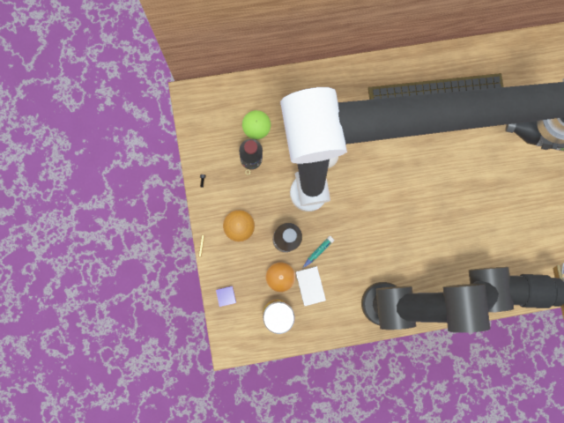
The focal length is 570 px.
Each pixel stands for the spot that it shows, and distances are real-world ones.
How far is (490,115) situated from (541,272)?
833 millimetres

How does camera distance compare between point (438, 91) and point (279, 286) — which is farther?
point (438, 91)

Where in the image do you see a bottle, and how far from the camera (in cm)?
(250, 154), 135.0 cm

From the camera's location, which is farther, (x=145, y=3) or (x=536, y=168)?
(x=536, y=168)

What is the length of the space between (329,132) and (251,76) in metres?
0.856

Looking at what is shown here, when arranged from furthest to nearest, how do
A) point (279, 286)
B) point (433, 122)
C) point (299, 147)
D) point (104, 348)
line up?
point (104, 348) > point (279, 286) > point (433, 122) > point (299, 147)

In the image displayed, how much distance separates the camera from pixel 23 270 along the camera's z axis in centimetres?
233.4

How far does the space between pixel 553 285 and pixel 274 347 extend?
26.03 inches

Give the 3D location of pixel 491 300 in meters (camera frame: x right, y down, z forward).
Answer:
(0.431, 0.182, 1.181)

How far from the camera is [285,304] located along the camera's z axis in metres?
1.341

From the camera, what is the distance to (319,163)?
0.857 m

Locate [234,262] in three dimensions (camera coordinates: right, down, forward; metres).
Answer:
(-0.119, 0.128, 1.453)

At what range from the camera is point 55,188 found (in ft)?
7.780

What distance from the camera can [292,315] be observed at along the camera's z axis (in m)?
1.338

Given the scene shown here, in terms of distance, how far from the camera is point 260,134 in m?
1.433

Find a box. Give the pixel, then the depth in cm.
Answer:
[310,285], 143.2 cm

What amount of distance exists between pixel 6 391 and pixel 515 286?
1.997 meters

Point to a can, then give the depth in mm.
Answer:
(278, 316), 1336 mm

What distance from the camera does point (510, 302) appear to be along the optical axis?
1.209 metres

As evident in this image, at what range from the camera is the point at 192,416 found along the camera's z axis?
2.309 meters
